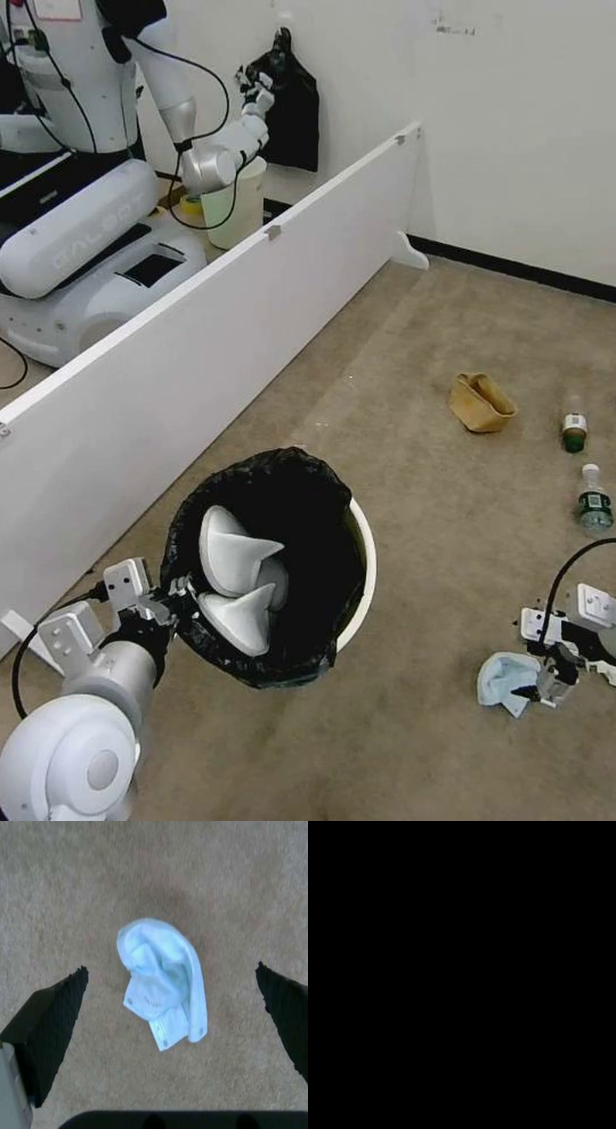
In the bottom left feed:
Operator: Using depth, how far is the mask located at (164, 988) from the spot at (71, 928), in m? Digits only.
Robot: 0.120
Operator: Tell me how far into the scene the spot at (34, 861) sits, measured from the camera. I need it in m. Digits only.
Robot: 0.234
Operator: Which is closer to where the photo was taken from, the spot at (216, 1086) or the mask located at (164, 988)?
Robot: mask located at (164, 988)
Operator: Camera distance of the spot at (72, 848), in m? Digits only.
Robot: 0.236
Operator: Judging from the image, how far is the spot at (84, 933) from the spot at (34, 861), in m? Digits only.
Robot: 0.081
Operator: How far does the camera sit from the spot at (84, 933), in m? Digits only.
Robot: 0.243
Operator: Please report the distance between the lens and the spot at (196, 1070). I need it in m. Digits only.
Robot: 0.265
